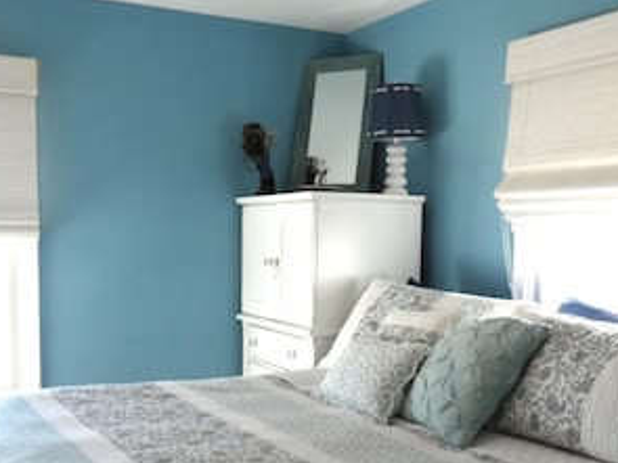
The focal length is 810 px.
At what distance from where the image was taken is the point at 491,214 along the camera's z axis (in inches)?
131

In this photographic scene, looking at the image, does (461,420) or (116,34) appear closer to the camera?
(461,420)

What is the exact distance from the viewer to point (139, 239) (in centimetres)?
389

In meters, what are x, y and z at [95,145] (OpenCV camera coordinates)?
(-0.99, -0.39, 3.79)

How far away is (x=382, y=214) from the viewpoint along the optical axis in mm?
3589

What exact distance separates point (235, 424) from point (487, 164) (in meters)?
1.63

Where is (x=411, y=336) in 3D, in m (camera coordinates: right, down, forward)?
(0.34, 0.34, 2.62)

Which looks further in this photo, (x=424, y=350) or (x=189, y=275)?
(x=189, y=275)

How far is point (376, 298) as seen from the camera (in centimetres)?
313

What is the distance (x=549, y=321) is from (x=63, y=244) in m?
2.28

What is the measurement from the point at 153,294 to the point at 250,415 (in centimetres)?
161

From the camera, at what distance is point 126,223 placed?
3.86m

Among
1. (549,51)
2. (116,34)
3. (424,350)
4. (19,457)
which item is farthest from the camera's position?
(116,34)

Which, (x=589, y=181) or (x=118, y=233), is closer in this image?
(x=589, y=181)

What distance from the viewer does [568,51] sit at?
290 cm

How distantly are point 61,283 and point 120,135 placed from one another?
2.45 feet

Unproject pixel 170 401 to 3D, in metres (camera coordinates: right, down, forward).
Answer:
(-0.45, 0.56, 2.62)

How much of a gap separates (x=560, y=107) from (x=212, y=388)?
1.60 m

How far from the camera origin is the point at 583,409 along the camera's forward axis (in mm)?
2053

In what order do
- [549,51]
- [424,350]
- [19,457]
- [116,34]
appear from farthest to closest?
[116,34]
[549,51]
[424,350]
[19,457]

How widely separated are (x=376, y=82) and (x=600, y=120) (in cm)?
139

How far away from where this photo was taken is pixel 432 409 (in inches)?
89.4

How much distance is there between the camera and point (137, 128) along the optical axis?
388 cm
